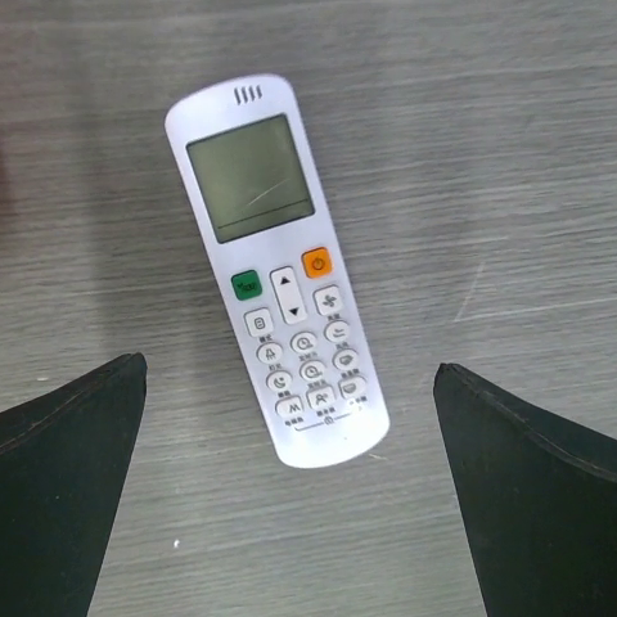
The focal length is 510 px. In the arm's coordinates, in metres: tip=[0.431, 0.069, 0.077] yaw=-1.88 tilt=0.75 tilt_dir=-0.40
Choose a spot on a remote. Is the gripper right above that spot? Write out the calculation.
Remote: pixel (237, 135)
Going straight down, the gripper lands at: (282, 344)
Error right in the image ≈ -0.016 m
Error up in the image ≈ 0.074 m
Image right, in the arm's axes = (cos(yaw), sin(yaw)) = (cos(-1.88), sin(-1.88)) = (-0.304, -0.953)
Image up, in the arm's axes = (-sin(yaw), cos(yaw)) = (0.953, -0.304)
Move = error right · image right + error up · image up = -0.016 · (-0.304, -0.953) + 0.074 · (0.953, -0.304) = (0.075, -0.007) m
Target = tip + move = (0.431, 0.069) + (0.075, -0.007) = (0.506, 0.062) m
Distance to move = √(0.075² + (-0.007)²) = 0.075 m
Lined up (within 0.02 m)? 0.075 ≥ 0.02, so no
